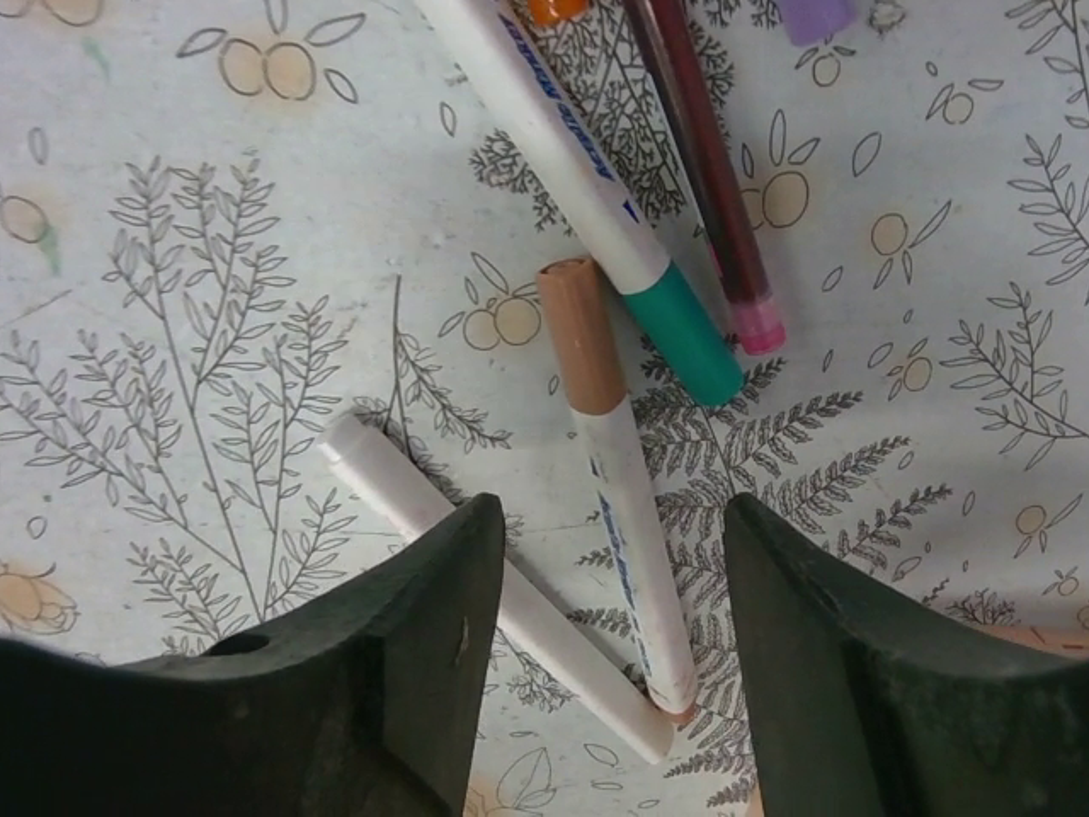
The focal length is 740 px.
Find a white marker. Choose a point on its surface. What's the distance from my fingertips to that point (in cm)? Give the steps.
Where the fingertips would meet: pixel (612, 507), depth ~ 14.9 cm
White marker: pixel (570, 297), depth ~ 14.0 cm
Forward = object depth - fingertip depth = 14.0 - 14.9 = -0.9 cm
Right of the fingertips ~ -0.8 cm
Down from the fingertips ~ -4.1 cm
Total distance = sqrt(forward**2 + right**2 + down**2) = sqrt((-0.9)**2 + (-0.8)**2 + (-4.1)**2) = 4.3 cm
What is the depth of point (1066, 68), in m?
0.14
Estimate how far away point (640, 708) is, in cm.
20.0
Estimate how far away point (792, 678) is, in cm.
8.7
